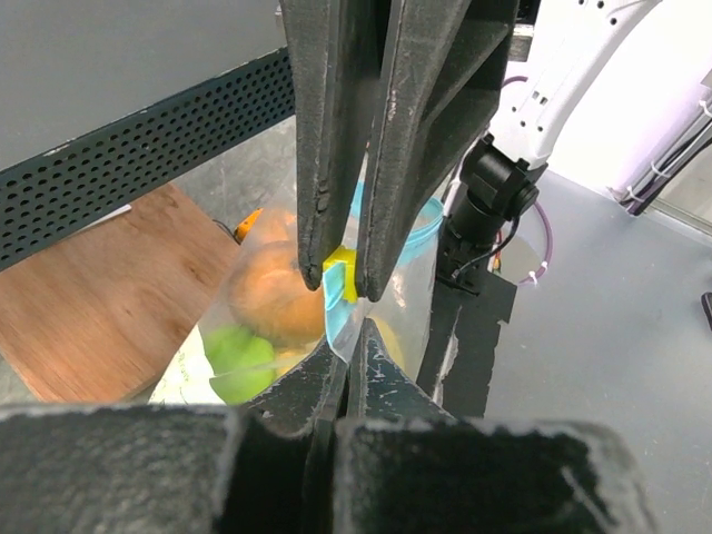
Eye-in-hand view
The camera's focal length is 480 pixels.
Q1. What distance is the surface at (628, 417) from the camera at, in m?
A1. I'd estimate 0.512 metres.

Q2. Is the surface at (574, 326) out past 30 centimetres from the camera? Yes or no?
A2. yes

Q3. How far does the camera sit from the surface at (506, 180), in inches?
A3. Around 20.0 inches.

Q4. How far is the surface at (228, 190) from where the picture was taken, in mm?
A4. I'd say 583 millimetres.

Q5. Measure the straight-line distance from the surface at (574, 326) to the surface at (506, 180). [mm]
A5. Straight line: 212 millimetres.

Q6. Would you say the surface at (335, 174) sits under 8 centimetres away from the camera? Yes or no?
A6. no

